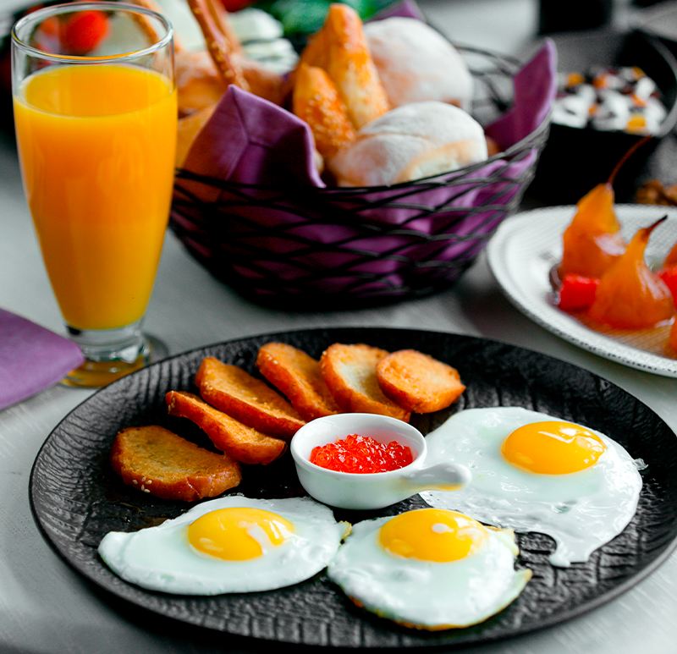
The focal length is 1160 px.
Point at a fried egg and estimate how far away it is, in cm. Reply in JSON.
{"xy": [228, 547], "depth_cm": 49.6}
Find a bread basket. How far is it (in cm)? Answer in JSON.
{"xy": [370, 220], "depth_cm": 64.5}
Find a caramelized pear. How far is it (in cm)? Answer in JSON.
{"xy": [596, 228], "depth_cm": 70.3}
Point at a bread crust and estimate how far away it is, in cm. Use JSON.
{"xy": [171, 465], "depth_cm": 55.9}
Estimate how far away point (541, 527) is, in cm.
51.9
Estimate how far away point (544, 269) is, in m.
0.737
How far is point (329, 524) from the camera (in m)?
0.519
